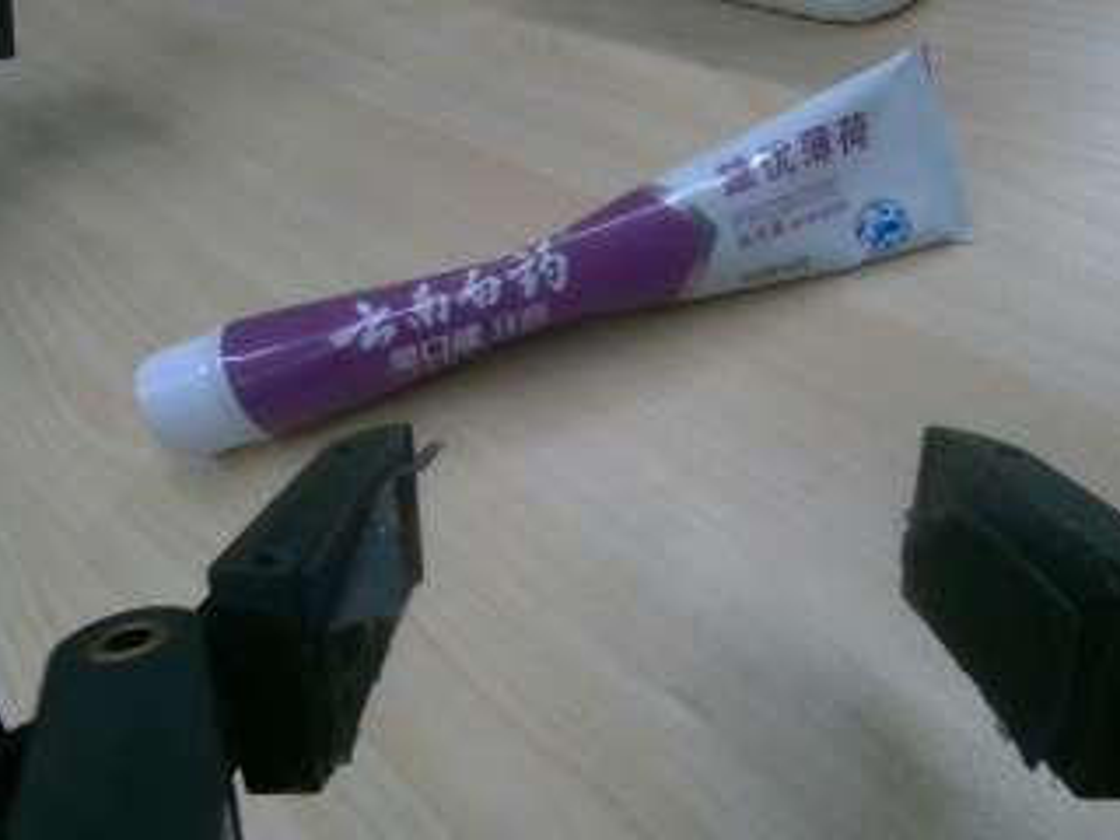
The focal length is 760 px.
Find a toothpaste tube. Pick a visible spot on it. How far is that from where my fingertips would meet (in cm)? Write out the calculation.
Where the fingertips would meet: pixel (653, 464), depth ≈ 11.2 cm
Toothpaste tube: pixel (824, 194), depth ≈ 17.4 cm
Forward = object depth - fingertip depth = 17.4 - 11.2 = 6.2 cm
Right of the fingertips ≈ 4.4 cm
Down from the fingertips ≈ -5.8 cm
Straight-line distance = sqrt(forward^2 + right^2 + down^2) = sqrt(6.2^2 + 4.4^2 + (-5.8)^2) = 9.6 cm
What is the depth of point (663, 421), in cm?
17.3
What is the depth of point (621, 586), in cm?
15.2
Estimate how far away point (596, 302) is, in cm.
17.3
